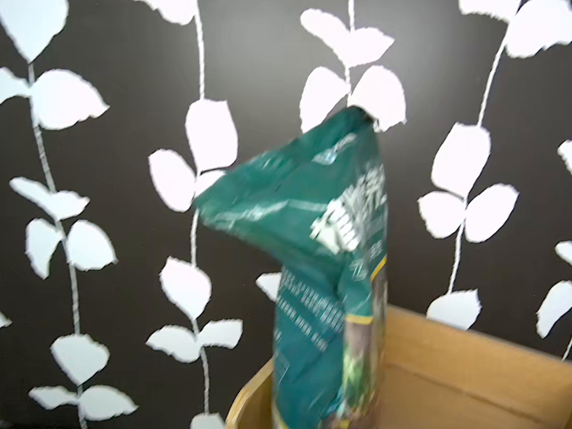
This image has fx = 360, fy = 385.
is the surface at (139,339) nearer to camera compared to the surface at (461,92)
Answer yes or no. no
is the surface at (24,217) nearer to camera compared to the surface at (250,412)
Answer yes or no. no
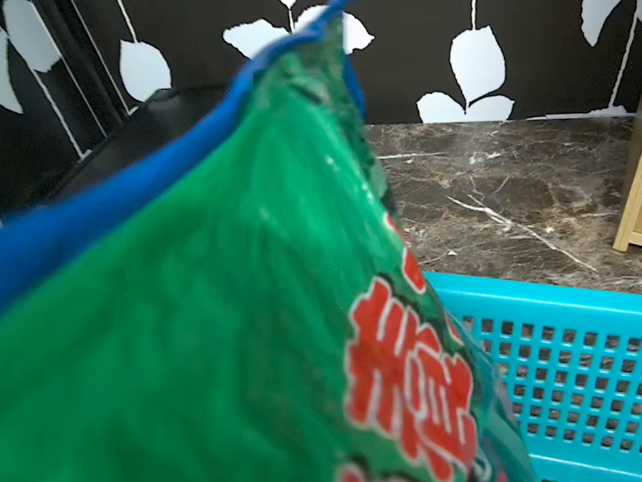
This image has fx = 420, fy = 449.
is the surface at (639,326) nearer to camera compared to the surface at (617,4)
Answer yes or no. yes
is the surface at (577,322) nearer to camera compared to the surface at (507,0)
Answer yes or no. yes
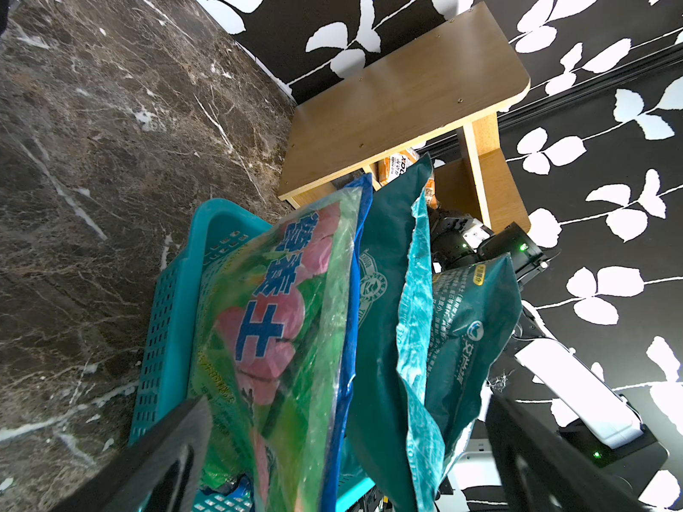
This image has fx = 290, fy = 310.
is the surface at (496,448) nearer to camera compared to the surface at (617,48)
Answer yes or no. yes
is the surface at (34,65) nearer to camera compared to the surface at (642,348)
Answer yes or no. yes
